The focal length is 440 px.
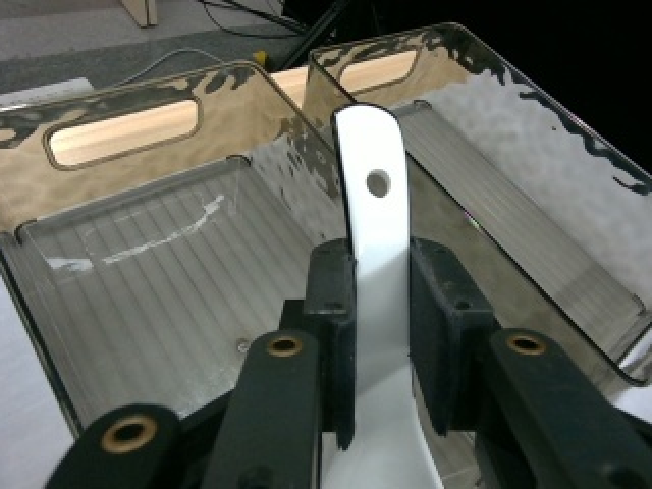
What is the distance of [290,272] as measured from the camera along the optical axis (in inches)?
10.74

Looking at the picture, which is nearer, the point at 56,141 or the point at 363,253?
the point at 363,253

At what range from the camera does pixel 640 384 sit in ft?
0.612

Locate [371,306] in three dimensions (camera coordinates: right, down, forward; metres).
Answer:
(0.009, 0.013, 0.089)

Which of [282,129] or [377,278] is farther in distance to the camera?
[282,129]

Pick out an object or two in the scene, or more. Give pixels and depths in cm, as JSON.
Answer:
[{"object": "white spoon", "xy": [373, 194], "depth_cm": 8.8}]

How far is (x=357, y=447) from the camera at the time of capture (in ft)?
0.289

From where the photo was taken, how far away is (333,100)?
10.76 inches

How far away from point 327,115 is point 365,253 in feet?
0.699

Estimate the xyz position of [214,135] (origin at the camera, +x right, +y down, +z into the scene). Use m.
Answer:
(-0.072, -0.071, 0.290)

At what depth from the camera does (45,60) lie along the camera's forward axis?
52.09 inches

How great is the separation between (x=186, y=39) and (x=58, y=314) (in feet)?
4.978

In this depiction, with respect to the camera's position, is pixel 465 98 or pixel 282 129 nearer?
pixel 282 129

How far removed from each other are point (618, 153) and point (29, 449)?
38.0 centimetres

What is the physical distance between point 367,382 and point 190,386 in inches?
6.27

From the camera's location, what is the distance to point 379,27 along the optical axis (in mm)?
1148

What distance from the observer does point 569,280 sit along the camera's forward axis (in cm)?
31.8

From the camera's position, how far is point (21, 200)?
0.799 feet
